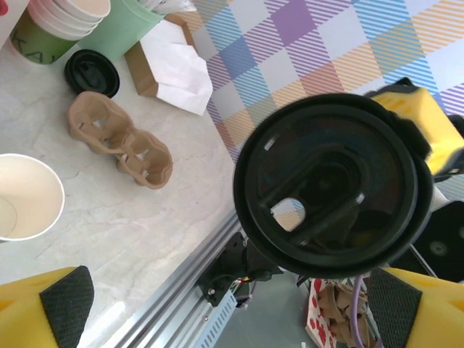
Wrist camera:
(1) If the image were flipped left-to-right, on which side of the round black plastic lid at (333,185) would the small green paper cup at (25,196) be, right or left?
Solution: Right.
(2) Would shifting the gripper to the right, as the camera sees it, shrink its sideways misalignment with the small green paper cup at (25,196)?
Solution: No.
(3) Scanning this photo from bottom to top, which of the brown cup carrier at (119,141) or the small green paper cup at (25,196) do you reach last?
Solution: The brown cup carrier.
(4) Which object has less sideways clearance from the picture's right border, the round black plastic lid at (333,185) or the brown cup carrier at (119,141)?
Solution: The round black plastic lid.
